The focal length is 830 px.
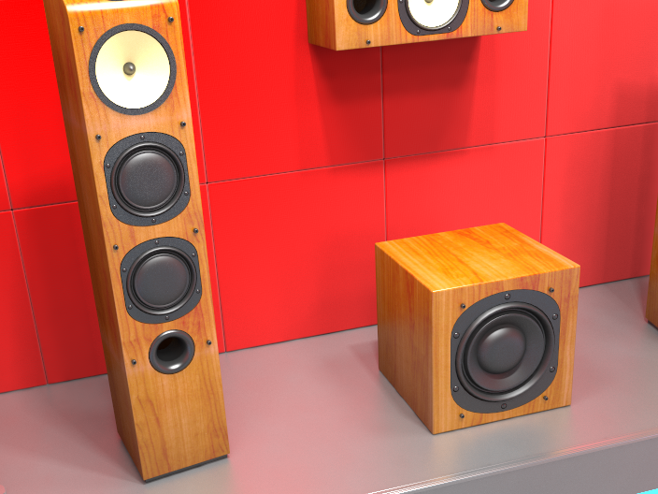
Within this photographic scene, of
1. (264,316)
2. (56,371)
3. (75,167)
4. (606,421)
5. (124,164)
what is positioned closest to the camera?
(124,164)

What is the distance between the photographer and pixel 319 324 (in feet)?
7.95

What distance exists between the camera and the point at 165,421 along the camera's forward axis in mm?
1749

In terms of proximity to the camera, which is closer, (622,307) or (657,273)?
(657,273)

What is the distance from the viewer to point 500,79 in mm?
2363

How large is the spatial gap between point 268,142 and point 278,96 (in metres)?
0.12

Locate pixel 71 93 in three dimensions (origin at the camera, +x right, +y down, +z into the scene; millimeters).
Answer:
(-487, -291, 1563)

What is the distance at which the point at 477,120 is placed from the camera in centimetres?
238

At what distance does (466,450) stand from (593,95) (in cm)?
118

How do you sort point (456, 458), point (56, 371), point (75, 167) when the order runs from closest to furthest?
1. point (75, 167)
2. point (456, 458)
3. point (56, 371)

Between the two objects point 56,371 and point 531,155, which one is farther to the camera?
point 531,155

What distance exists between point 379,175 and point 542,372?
727 millimetres

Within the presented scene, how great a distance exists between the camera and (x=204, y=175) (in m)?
2.18

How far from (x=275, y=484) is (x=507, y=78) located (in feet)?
4.29

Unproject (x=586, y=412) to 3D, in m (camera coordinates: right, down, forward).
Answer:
(0.61, 0.39, 1.97)

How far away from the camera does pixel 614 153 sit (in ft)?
8.38

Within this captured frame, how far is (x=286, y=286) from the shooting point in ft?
7.73

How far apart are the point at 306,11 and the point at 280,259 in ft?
2.17

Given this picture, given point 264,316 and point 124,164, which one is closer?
point 124,164

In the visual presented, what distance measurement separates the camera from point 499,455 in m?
1.82

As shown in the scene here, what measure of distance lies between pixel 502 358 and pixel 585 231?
88cm

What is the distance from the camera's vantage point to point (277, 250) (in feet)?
7.58

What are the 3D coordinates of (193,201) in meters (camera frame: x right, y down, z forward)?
(-0.27, -0.09, 1.64)
